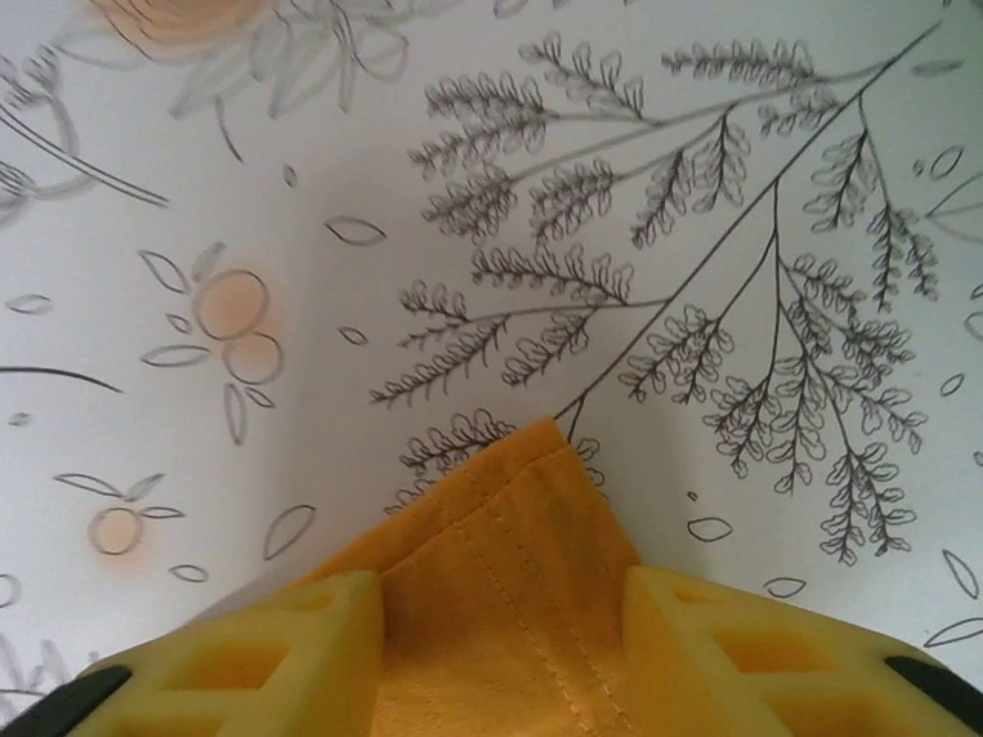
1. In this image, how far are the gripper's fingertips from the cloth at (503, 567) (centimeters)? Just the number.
0.4
